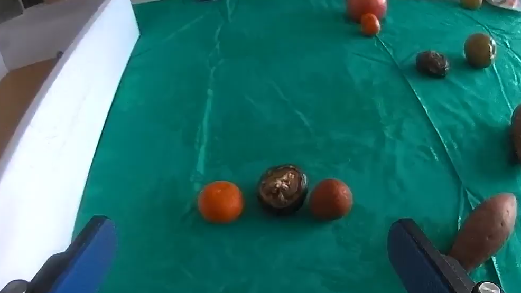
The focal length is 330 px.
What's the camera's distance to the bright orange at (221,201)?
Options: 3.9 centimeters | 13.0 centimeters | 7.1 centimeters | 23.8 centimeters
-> 23.8 centimeters
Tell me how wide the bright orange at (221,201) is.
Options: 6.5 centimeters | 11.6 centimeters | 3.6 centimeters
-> 3.6 centimeters
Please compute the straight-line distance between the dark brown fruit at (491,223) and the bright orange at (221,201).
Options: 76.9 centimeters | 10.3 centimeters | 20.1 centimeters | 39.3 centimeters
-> 20.1 centimeters
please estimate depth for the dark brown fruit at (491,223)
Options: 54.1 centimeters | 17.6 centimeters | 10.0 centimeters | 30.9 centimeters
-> 17.6 centimeters
